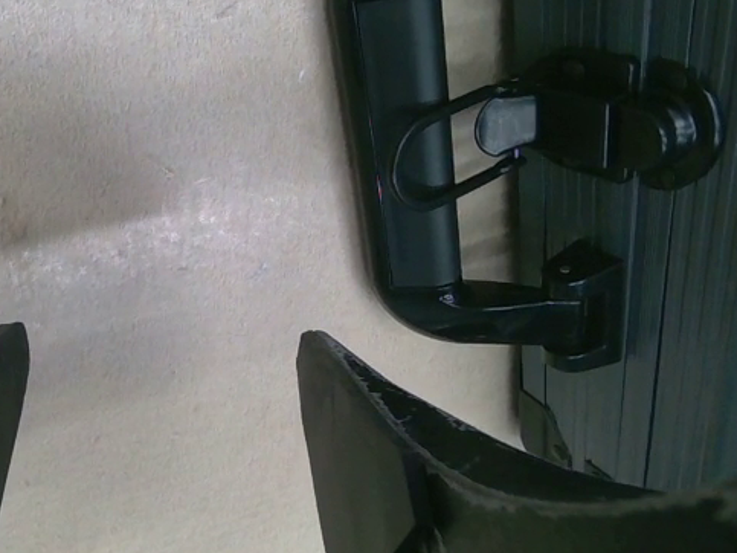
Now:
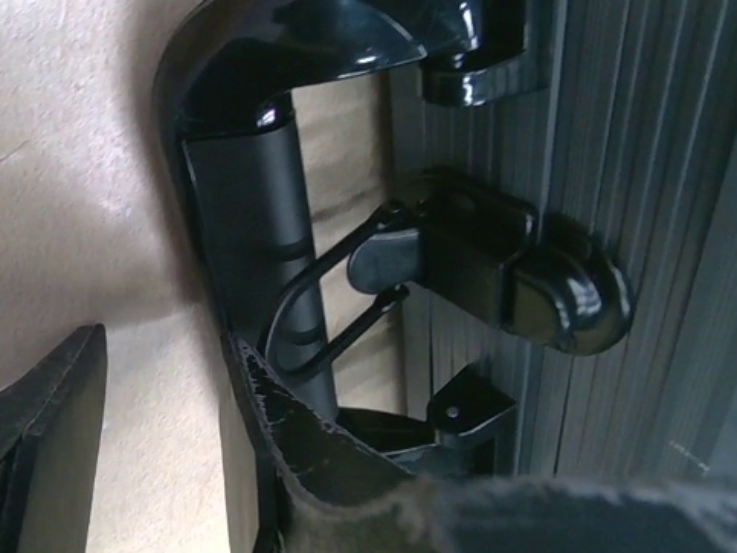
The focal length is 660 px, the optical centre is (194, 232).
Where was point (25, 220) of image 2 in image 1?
[228, 66]
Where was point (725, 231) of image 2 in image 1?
out of view
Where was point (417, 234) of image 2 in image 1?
[534, 101]
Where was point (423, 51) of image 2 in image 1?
out of view
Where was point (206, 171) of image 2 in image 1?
[369, 28]
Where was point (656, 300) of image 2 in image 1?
out of view
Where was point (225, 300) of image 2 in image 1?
[374, 147]
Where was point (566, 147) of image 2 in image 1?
out of view
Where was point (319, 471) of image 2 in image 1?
on the gripper
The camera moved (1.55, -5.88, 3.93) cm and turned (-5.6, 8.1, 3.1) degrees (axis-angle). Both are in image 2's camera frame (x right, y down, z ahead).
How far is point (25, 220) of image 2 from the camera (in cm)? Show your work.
Match in image 1: (228, 66)
Lens distortion: small
Without the rotation = (228, 66) rotated by (5.6, -8.1, -3.1) degrees = (123, -4)
Shift in y = -4 − 220 = -224 px
Pixels from centre = -4 − 232 = -236 px
Depth = (focal length × move down − pixels from centre × move ahead) ÷ shift = (660 × (-5.88) − (-236) × 3.93) ÷ (-224) = (-3880.8 − (-927.48)) ÷ (-224) = -2953.32 ÷ (-224) = 13.2 cm
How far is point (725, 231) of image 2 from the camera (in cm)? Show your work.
Match in image 1: out of view, so can't triangulate
Depth ≈ 9.9 cm
